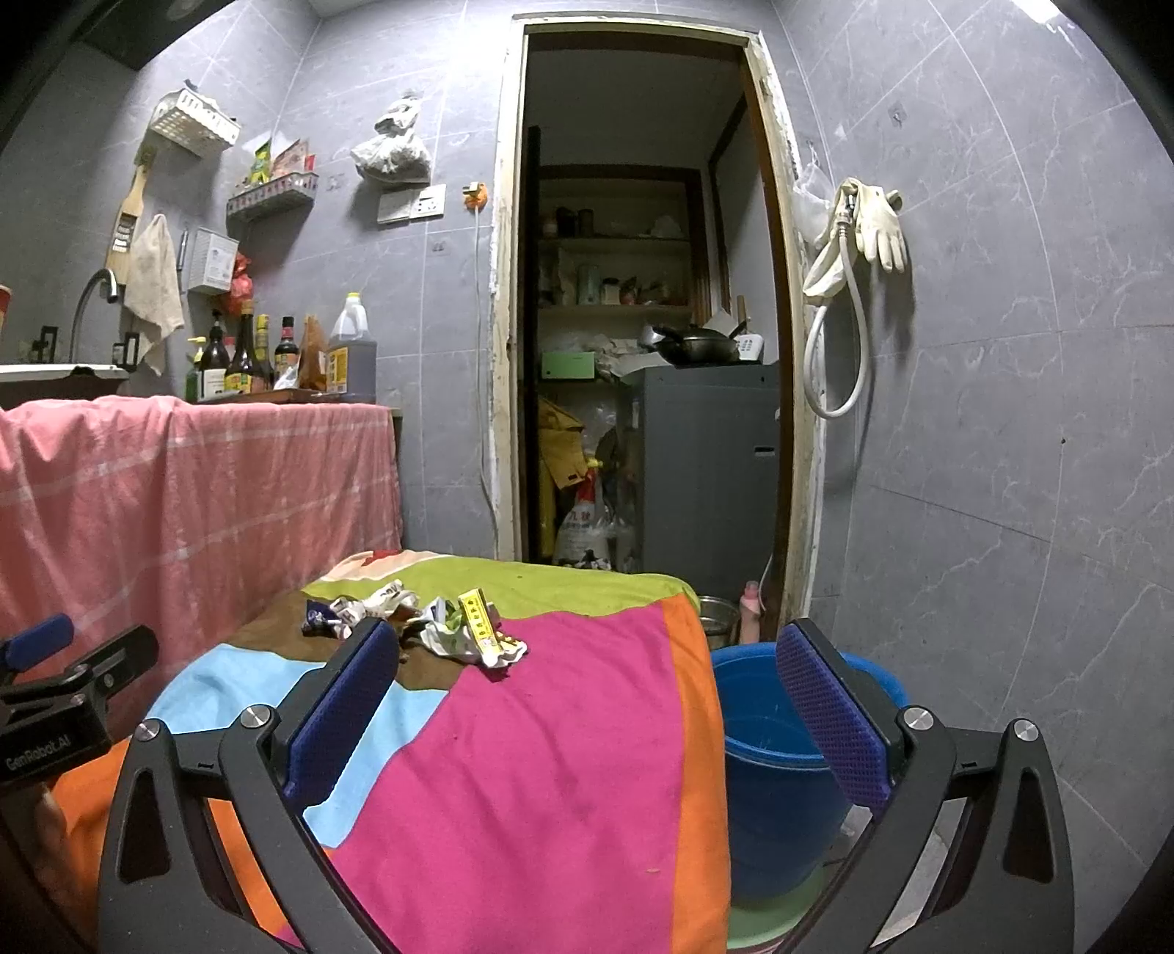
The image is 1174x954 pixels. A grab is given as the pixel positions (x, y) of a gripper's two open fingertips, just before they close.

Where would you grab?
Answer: [[437, 640], [508, 622]]

